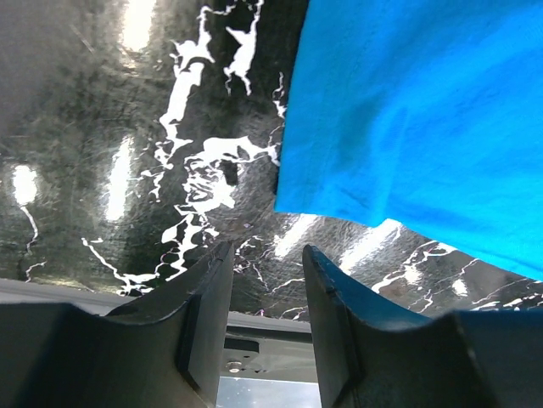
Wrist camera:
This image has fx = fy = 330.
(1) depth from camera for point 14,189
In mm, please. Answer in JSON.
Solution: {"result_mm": 147}
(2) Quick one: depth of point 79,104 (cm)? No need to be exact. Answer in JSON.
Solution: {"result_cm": 12}
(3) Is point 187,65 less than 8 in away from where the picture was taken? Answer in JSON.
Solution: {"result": true}
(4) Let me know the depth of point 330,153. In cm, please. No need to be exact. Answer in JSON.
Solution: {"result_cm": 13}
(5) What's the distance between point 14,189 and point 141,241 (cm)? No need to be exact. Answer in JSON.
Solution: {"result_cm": 6}
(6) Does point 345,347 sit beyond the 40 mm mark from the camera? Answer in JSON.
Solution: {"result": true}
